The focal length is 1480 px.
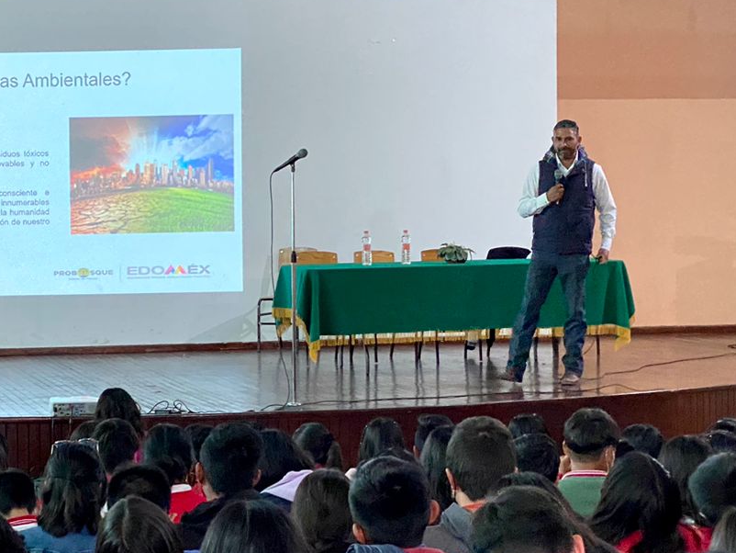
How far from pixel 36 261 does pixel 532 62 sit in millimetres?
4076

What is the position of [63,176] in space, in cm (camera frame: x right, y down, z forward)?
(-218, -72, 1054)

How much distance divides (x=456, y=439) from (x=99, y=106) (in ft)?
23.3

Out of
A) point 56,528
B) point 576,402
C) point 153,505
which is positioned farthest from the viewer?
point 576,402

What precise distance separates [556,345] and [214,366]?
2.46 metres

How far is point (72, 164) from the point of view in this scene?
34.6 feet

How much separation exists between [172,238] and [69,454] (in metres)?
7.14

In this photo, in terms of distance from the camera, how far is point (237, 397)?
7892 mm

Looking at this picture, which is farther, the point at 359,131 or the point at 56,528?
the point at 359,131

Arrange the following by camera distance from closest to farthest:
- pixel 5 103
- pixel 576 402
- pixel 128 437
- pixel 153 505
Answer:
pixel 153 505, pixel 128 437, pixel 576 402, pixel 5 103

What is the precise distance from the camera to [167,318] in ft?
36.0

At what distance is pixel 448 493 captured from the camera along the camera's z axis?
4.72 m

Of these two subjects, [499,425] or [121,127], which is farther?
[121,127]

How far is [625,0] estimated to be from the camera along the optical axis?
12.8 meters

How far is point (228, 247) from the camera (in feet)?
35.9

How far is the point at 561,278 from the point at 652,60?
5.11m

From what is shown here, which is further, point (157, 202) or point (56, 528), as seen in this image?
point (157, 202)

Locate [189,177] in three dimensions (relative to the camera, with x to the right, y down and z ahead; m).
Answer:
(-1.30, -0.72, 10.77)

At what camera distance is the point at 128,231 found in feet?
35.1

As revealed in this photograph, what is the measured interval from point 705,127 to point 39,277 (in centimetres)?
576

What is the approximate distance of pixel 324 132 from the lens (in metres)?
11.3

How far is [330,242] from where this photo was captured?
37.0 feet

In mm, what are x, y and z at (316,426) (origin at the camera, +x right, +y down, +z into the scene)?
(-190, 550, 5412)
